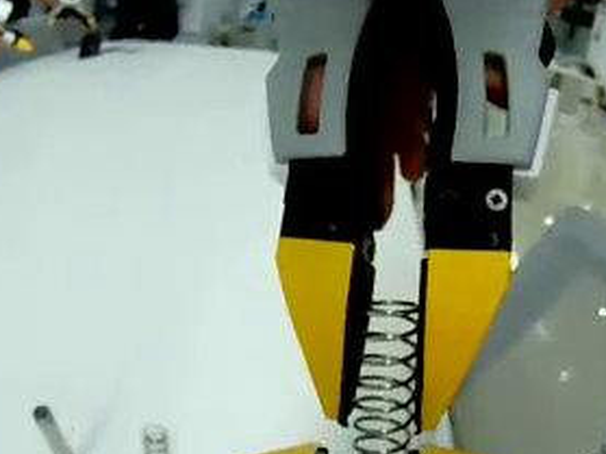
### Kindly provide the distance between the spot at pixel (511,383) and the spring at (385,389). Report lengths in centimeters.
approx 23.7 centimeters

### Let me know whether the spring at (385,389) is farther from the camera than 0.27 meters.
No

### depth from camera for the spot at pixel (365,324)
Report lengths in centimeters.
It's roughly 11.5 centimeters from the lens.

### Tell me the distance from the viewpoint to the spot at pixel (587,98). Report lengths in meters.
About 4.898 meters from the camera.

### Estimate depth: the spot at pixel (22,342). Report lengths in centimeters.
Looks like 30.7 centimeters.

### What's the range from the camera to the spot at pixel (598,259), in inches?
Close to 10.4 inches.

